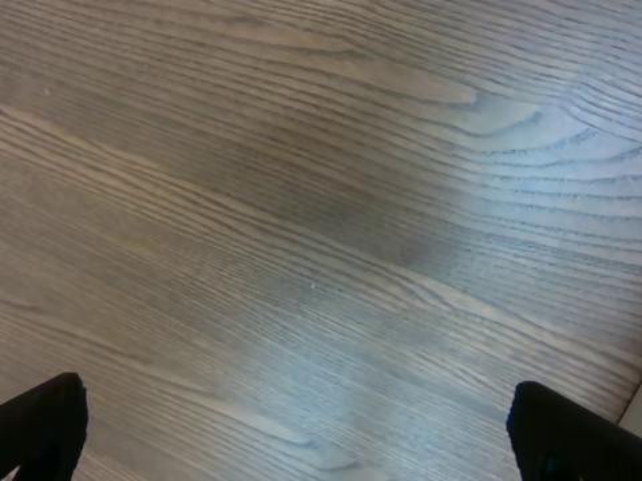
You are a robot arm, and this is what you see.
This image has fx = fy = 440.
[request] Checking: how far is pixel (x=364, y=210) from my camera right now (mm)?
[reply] 300 millimeters or so.
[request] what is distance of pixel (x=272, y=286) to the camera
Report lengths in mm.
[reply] 326 millimeters.
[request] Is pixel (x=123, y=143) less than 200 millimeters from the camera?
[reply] No
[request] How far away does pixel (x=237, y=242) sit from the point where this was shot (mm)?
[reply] That's 324 millimeters.
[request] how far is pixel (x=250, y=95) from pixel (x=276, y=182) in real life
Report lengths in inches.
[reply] Approximately 2.4 inches.
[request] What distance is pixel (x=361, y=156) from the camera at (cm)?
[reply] Roughly 29.3 centimeters.
